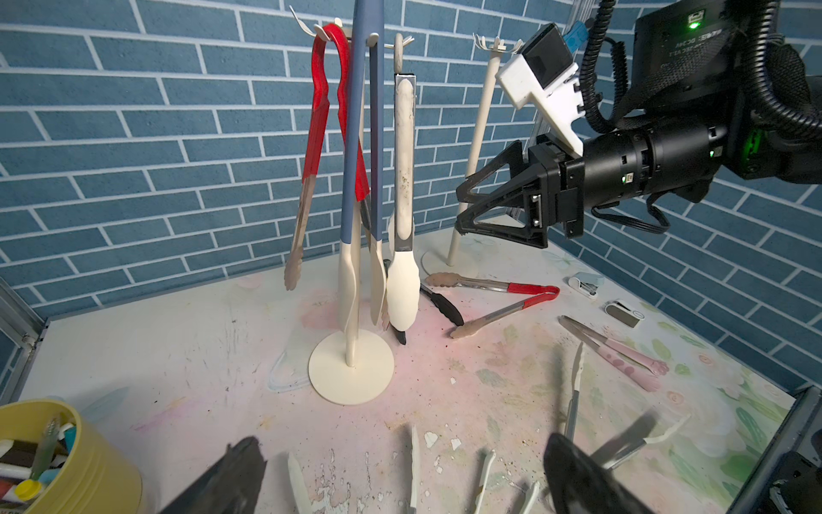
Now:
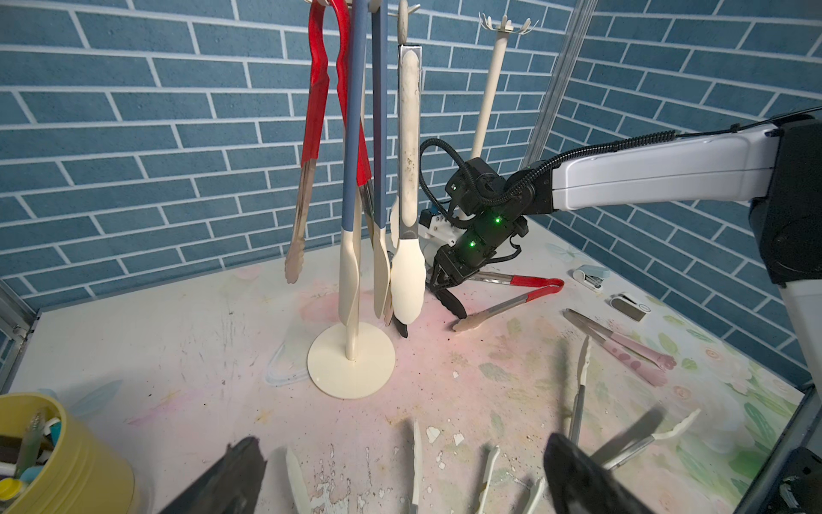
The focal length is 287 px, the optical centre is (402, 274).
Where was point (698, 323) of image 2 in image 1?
[692, 329]
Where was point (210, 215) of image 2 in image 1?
[214, 226]
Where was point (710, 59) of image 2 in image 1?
hidden
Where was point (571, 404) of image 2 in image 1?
[566, 409]
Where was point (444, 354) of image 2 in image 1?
[442, 360]
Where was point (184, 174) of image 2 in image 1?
[190, 187]
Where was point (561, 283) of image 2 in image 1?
[557, 290]
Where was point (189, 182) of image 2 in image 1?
[194, 194]
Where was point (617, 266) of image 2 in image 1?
[613, 273]
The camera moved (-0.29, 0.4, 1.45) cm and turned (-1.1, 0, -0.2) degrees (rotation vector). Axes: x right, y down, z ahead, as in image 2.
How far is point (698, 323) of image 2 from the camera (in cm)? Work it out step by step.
Match in image 1: (692, 329)
Lens distortion: small
Corrected for the turn = (692, 329) rotated by (1.1, 0, 0.2) degrees = (691, 324)
Parallax in x = 691 - 698 = -7 px, too small to triangulate
Depth by eye ~ 66.9 cm
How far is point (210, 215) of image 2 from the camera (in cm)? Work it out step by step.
Match in image 1: (214, 226)
Lens distortion: small
Corrected for the turn = (214, 226) rotated by (1.1, 0, 0.2) degrees = (214, 220)
Parallax in y = 220 - 215 = 5 px, too small to triangulate
Depth by eye ~ 55.8 cm
